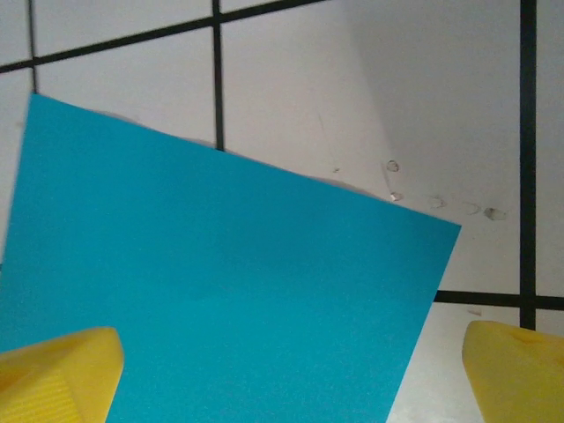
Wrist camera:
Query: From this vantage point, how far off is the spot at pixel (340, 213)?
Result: 0.118 metres
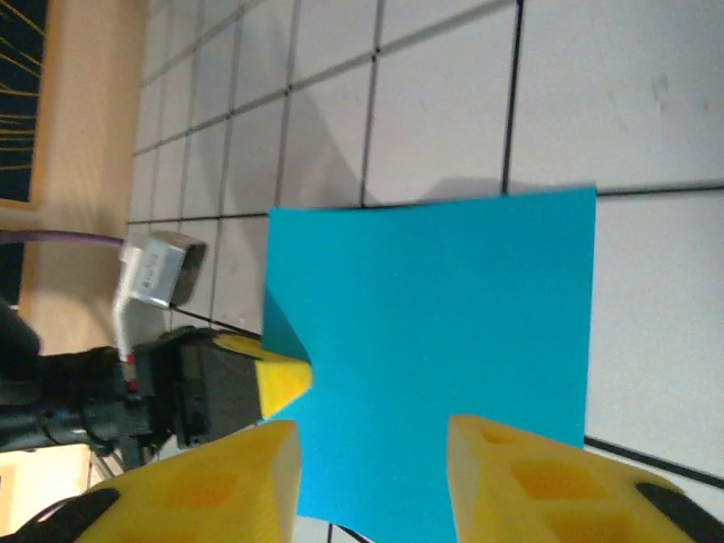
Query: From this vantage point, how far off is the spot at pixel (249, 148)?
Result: 0.398 metres
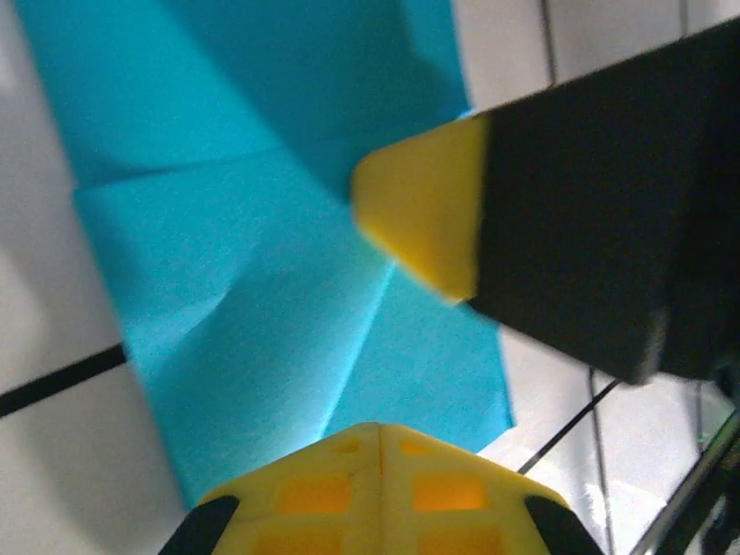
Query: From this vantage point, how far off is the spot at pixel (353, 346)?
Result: 0.115 metres
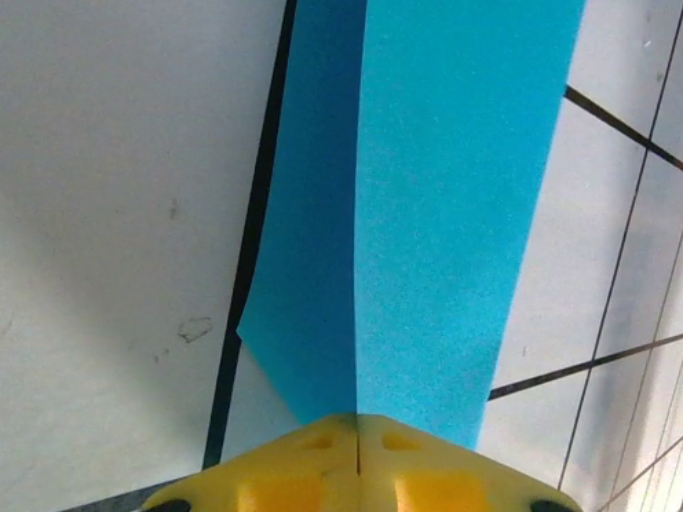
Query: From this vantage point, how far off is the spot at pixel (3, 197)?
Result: 0.068 metres
